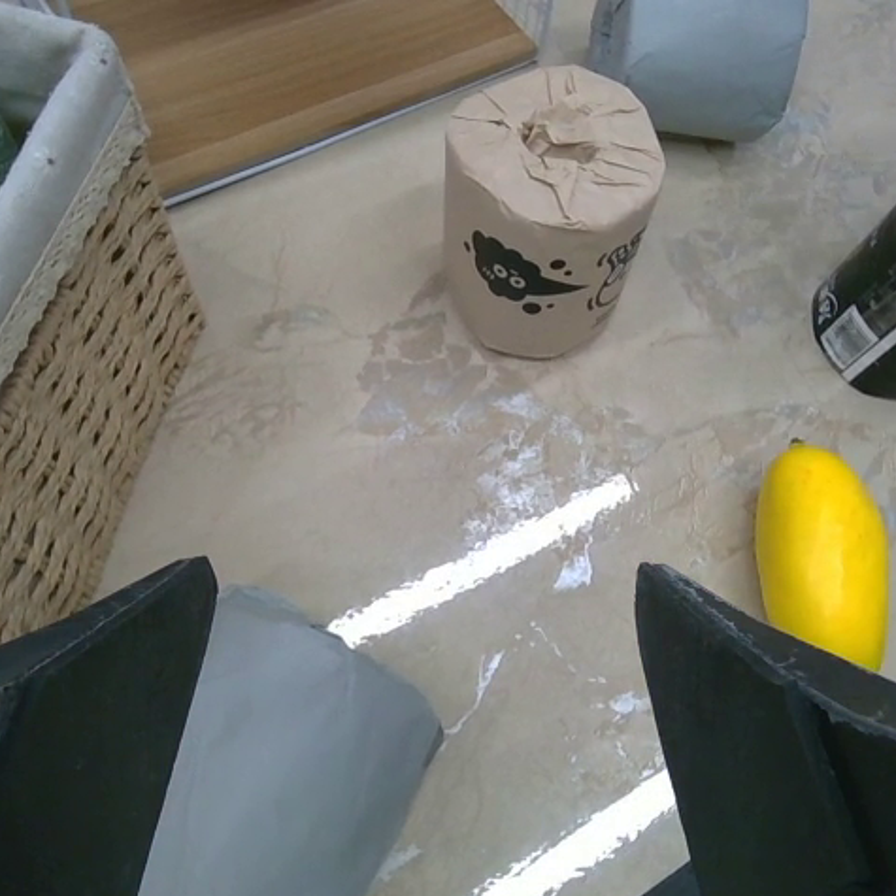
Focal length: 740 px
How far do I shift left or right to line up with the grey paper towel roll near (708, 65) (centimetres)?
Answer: right: 15.9 centimetres
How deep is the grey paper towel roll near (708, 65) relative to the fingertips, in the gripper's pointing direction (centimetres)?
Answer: approximately 38.9 centimetres
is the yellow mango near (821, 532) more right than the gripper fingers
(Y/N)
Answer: Y
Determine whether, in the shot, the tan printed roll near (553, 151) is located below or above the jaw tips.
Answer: above
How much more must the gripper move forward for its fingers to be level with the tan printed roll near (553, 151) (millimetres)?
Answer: approximately 259 millimetres
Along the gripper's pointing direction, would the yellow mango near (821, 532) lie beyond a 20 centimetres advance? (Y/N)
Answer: N
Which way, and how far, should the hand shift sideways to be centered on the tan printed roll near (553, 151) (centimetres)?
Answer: right: 5.3 centimetres
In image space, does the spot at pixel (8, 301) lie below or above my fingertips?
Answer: above
